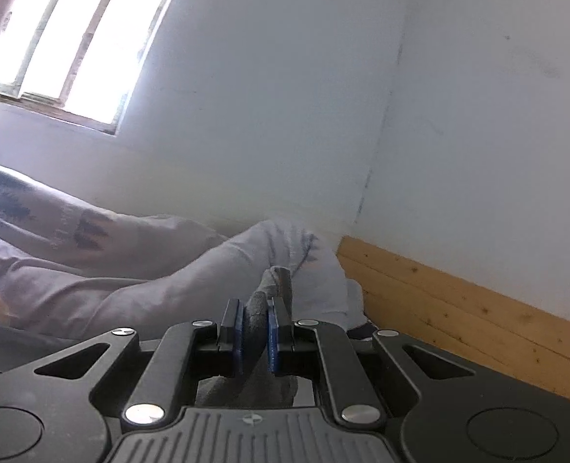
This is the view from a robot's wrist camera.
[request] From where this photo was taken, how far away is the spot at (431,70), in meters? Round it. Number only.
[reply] 1.43
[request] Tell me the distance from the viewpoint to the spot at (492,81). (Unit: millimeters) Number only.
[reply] 1149
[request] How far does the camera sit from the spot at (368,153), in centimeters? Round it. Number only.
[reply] 164
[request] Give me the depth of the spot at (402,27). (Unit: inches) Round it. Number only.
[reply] 64
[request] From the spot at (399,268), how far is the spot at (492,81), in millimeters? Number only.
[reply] 814
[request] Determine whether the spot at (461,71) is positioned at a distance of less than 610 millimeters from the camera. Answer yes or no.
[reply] No
